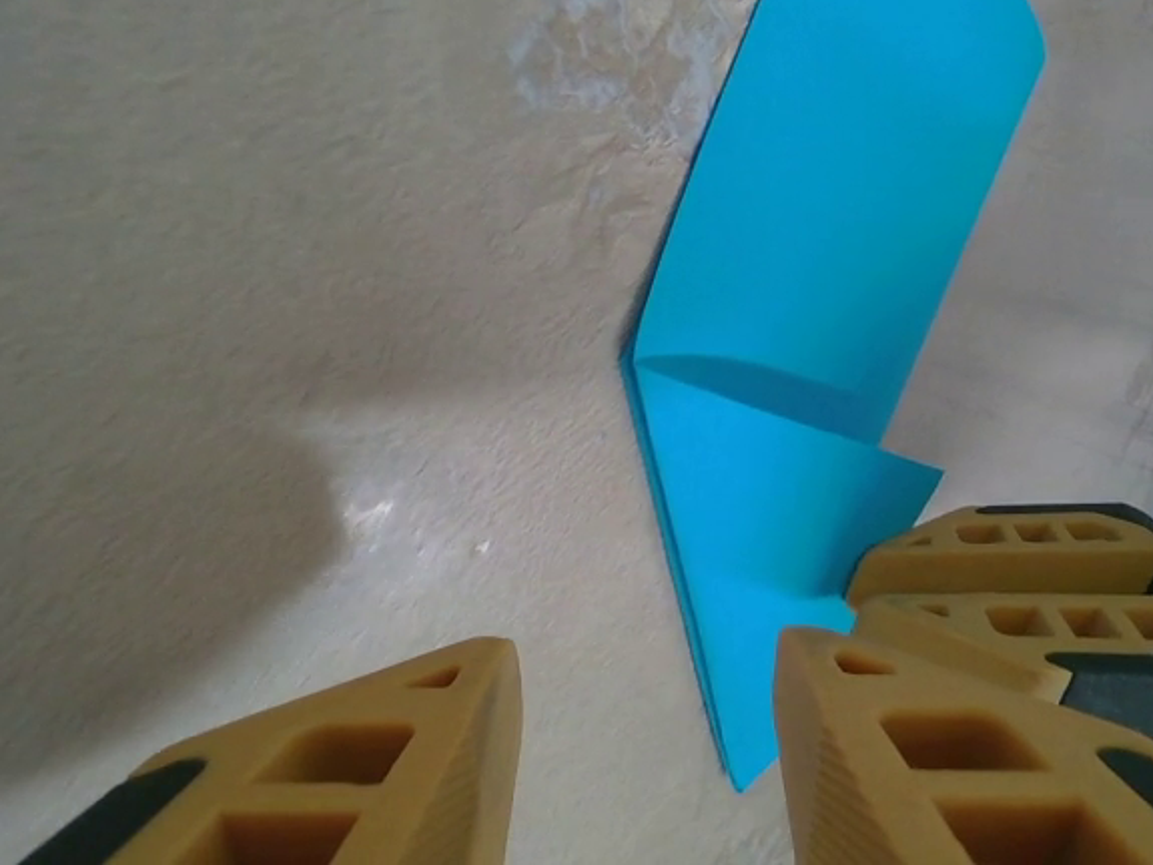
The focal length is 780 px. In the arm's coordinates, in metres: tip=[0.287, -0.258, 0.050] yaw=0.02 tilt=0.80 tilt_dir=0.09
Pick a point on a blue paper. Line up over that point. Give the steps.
Blue paper: at (879, 83)
Where the gripper would land: (477, 548)
Error right in the image ≈ 0.094 m
Error up in the image ≈ 0.062 m
Image right, in the arm's axes = (cos(yaw), sin(yaw)) = (cos(0.02), sin(0.02)) = (1.000, 0.020)
Image up, in the arm's axes = (-sin(yaw), cos(yaw)) = (-0.020, 1.000)
Move = error right × image right + error up × image up = 0.094 × (1.000, 0.020) + 0.062 × (-0.020, 1.000) = (0.093, 0.064) m
Goal = tip + move = (0.287, -0.258) + (0.093, 0.064) = (0.380, -0.194) m
Distance to move = √(0.093² + 0.064²) = 0.113 m
Lined up already (within 0.02 m)? 0.113 ≥ 0.02, so no
